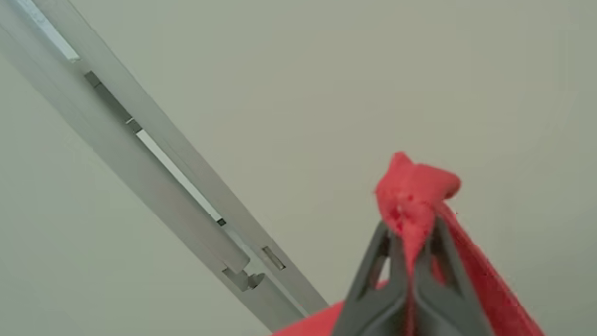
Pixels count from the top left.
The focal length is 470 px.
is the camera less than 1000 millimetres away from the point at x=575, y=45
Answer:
yep
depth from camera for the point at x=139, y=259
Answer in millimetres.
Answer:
589
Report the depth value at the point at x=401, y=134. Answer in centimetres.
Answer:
49.0
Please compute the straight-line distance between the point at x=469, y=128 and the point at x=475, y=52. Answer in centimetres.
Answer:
7.8
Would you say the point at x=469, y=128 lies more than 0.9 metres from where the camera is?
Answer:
nope
